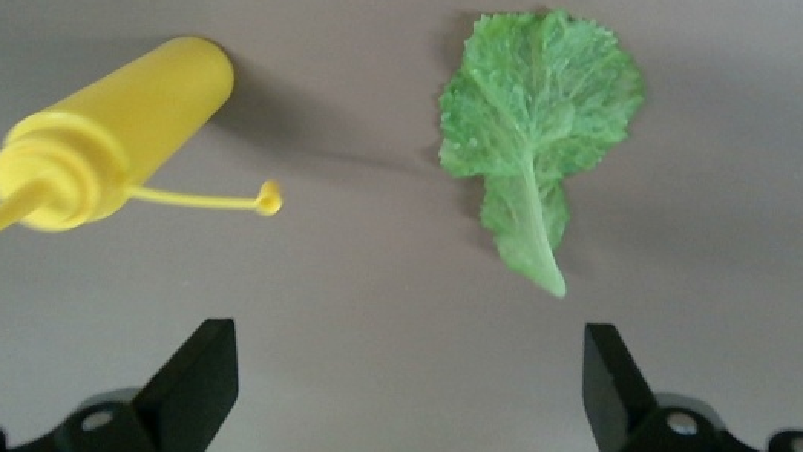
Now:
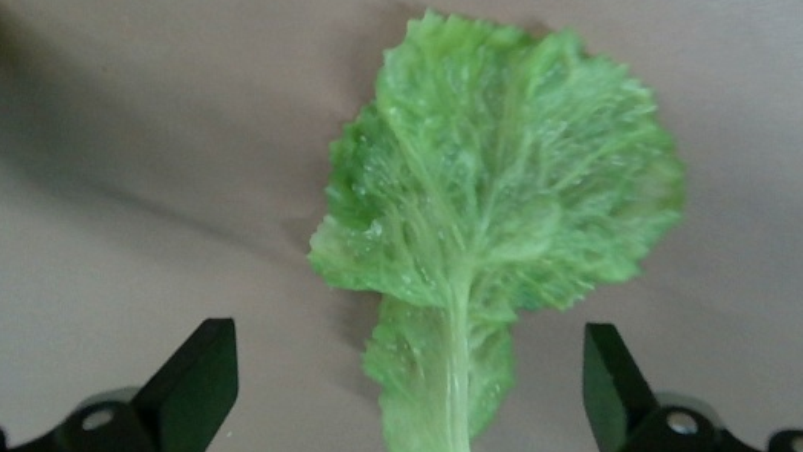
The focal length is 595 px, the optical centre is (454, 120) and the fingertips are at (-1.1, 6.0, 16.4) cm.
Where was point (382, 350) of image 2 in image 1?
[490, 208]
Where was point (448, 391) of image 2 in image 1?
[532, 221]
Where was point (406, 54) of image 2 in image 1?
[475, 40]
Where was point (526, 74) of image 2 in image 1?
[540, 37]
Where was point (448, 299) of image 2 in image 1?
[522, 170]
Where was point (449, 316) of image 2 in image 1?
[525, 179]
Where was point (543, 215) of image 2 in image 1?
[565, 112]
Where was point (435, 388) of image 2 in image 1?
[525, 221]
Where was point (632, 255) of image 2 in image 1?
[619, 125]
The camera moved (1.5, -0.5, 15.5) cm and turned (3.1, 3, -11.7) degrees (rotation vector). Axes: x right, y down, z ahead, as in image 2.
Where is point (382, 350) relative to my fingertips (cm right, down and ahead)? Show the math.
Match in image 1: (490, 208)
Lens distortion: small
With the camera's turn undone = (490, 208) rotated by (-3.1, -3, 11.7) degrees = (437, 243)
Parallax in y = 243 − 350 = -107 px
Pixels from centre = 243 − 120 = 123 px
Depth = (focal length × move down − pixels from centre × move ahead) / parallax = (595 × (-0.5) − 123 × 15.5) / (-107) = (-297.5 − 1906.5) / (-107) = -2204 / (-107) = 20.6 cm
Right of the camera = (x − centre x) × depth / focal length = (382 − 454) × 20.6 / 595 = -2.5 cm
Down from the camera = (y − centre y) × depth / focal length = (350 − 120) × 20.6 / 595 = 8.0 cm
From the fingertips = (right, down, depth) − fingertips = (-2.5, 8.0, 20.6) − (-1.1, 6.0, 16.4) = (-1.4, 2.0, 4.2) cm
Between the fingers? no
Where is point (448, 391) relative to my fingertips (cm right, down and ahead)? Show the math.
Match in image 1: (532, 221)
Lens distortion: small
With the camera's turn undone = (532, 221) rotated by (-3.1, -3, 11.7) degrees = (476, 264)
Parallax in y = 264 − 391 = -127 px
Pixels from centre = 264 − 120 = 144 px
Depth = (focal length × move down − pixels from centre × move ahead) / parallax = (595 × (-0.5) − 144 × 15.5) / (-127) = (-297.5 − 2232) / (-127) = -2529.5 / (-127) = 19.9 cm
Right of the camera = (x − centre x) × depth / focal length = (448 − 454) × 19.9 / 595 = -0.2 cm
Down from the camera = (y − centre y) × depth / focal length = (391 − 120) × 19.9 / 595 = 9.1 cm
From the fingertips = (right, down, depth) − fingertips = (-0.2, 9.1, 19.9) − (-1.1, 6.0, 16.4) = (0.9, 3.1, 3.5) cm
Between the fingers? no
